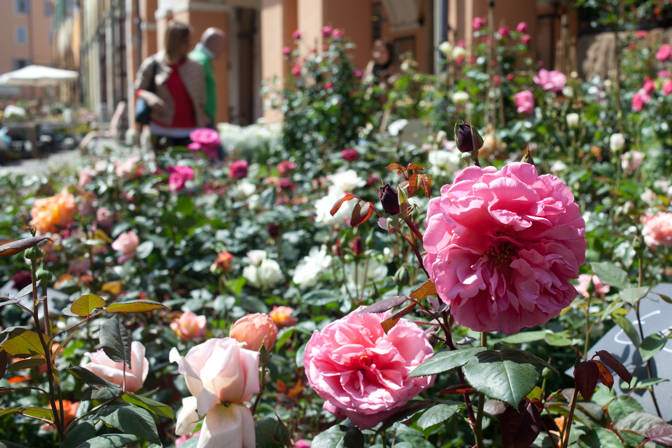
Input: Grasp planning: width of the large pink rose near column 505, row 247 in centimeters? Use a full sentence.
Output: From the image, the width of the large pink rose near column 505, row 247 is estimated at 10.6 centimetres.
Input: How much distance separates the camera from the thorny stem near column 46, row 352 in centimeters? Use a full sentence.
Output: The thorny stem near column 46, row 352 is at a depth of 48.7 centimetres.
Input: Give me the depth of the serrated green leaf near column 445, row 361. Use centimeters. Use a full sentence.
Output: Seen from the camera, the serrated green leaf near column 445, row 361 lies at a depth of 46.7 centimetres.
